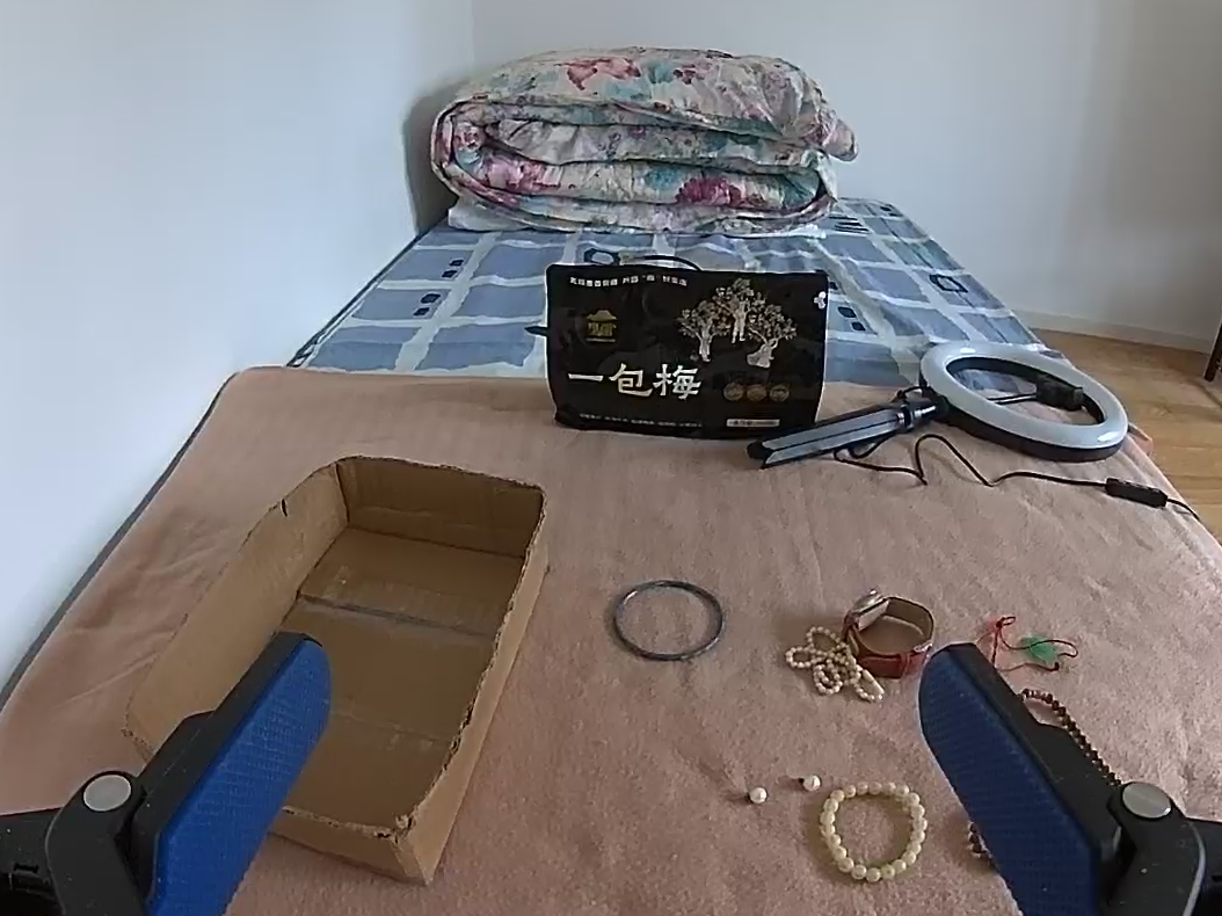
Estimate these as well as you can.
<question>In a list sorted by decreasing x-coordinate, would an object exactly at the image centre come before or after the red-strapped watch?</question>
<answer>after</answer>
<question>In which direction, right or left, would the red-strapped watch travel across the frame if it were brought toward the middle?</question>
<answer>left</answer>
<question>Someone sees this photo directly on a screen. Which half, left or right, should they look at to find the part of the cardboard box at pixel [412, 569]?</question>
<answer>left</answer>
